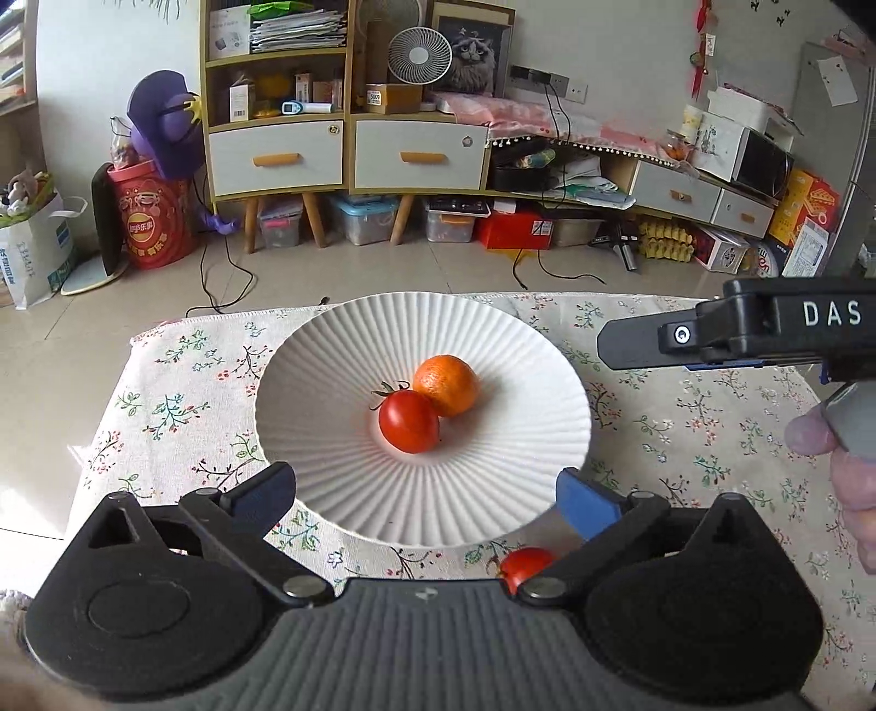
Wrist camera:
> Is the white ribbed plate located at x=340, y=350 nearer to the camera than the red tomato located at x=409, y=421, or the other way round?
The red tomato sits closer.
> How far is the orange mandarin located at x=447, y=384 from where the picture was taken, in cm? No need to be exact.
It's 25 cm away.
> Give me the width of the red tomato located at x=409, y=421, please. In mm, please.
roughly 36 mm
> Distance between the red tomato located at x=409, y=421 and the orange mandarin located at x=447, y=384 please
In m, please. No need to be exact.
It comes to 0.04 m.
